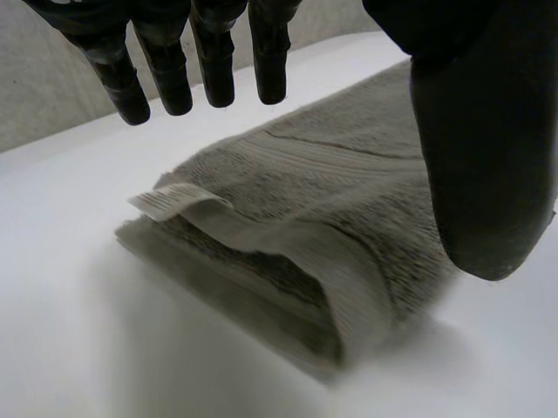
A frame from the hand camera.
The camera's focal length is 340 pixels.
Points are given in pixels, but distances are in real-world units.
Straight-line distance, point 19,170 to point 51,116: 190 mm.
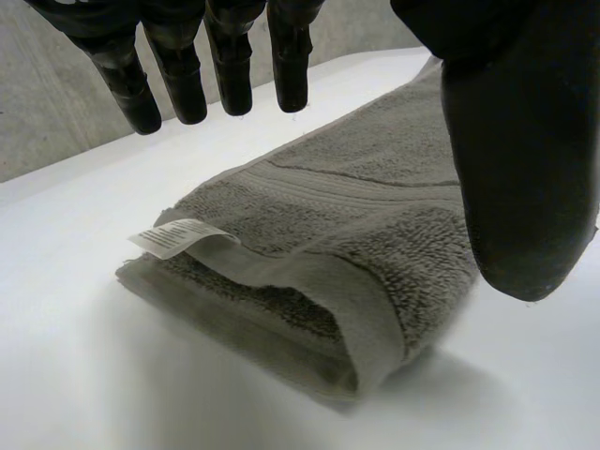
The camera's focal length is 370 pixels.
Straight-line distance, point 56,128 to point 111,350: 530 mm.
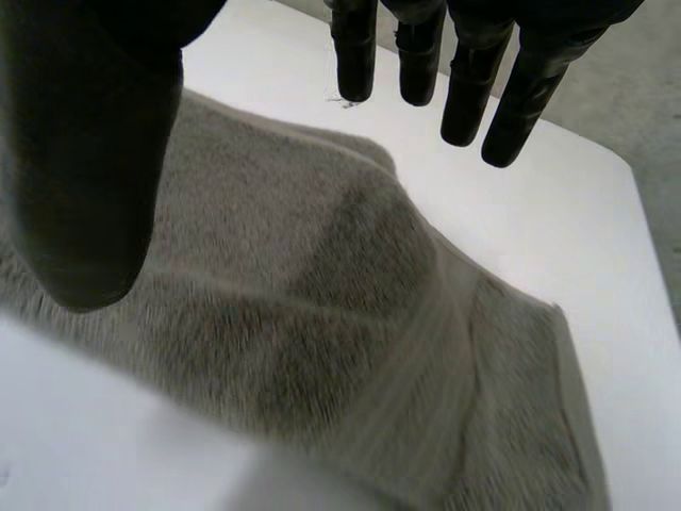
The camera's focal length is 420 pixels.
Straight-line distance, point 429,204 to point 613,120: 384 mm.
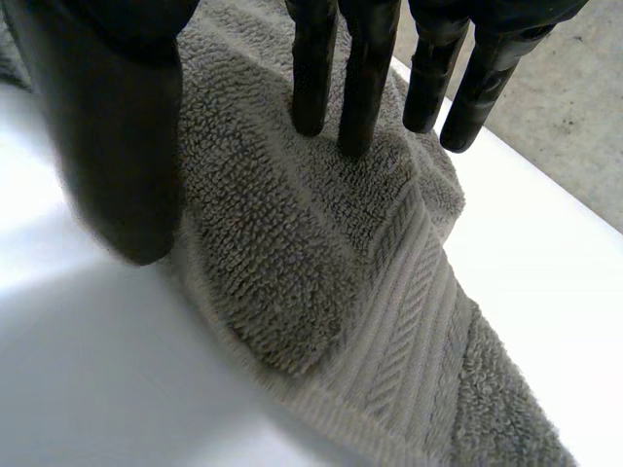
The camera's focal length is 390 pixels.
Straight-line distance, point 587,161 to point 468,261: 366 mm.
